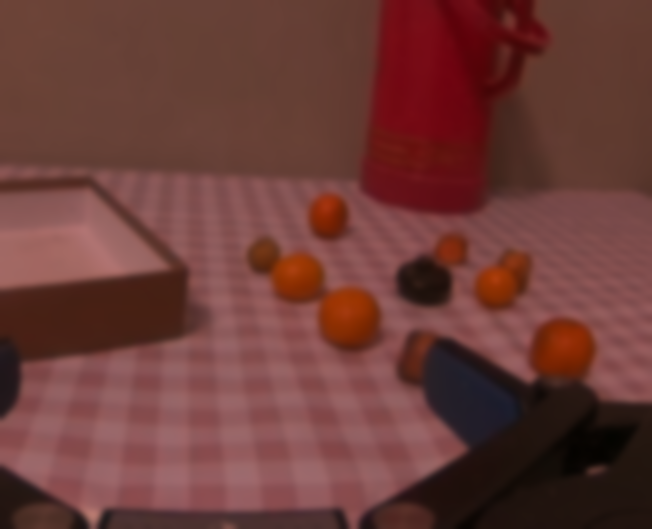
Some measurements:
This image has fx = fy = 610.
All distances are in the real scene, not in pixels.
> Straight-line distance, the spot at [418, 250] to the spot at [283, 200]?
169 millimetres
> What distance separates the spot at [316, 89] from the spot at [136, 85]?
222 millimetres
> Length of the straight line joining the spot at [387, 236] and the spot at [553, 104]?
406 millimetres
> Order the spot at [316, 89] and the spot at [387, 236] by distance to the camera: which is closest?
the spot at [387, 236]
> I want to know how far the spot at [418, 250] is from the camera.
549 millimetres
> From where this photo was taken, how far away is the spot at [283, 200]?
645 millimetres
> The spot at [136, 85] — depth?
686 millimetres
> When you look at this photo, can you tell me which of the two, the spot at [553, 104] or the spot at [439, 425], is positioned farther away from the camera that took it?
the spot at [553, 104]
